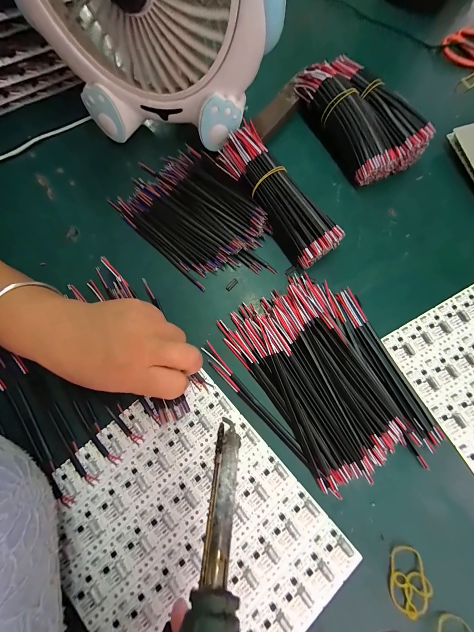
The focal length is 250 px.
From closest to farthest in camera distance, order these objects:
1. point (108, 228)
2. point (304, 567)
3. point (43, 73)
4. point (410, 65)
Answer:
point (304, 567)
point (108, 228)
point (43, 73)
point (410, 65)

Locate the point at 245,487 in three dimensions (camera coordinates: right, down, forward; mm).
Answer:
(8, 161, 233)

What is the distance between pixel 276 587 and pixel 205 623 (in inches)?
5.22

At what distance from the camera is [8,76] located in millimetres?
329

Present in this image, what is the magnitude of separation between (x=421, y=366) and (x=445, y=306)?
0.252ft

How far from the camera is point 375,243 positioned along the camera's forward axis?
30.2 cm

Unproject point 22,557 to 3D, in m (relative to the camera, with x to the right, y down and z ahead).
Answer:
(-0.133, 0.150, 0.154)

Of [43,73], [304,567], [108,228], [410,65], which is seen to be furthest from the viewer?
[410,65]

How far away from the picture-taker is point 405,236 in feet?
0.993

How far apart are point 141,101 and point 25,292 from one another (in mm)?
259

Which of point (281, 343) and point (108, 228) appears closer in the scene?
point (281, 343)

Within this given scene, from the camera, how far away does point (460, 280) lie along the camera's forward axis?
28.7 centimetres

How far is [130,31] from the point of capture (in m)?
0.240

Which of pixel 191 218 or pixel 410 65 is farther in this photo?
pixel 410 65

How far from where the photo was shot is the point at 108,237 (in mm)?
299

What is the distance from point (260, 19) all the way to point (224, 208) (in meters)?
0.162

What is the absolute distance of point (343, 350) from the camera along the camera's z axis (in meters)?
0.254

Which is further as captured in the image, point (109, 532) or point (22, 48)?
point (22, 48)

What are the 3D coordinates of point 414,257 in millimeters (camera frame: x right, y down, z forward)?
(211, -69, 296)

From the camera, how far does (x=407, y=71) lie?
15.94 inches

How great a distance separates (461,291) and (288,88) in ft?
1.133

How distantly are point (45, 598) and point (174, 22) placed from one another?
0.456 metres

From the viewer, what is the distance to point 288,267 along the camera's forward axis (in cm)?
29.3
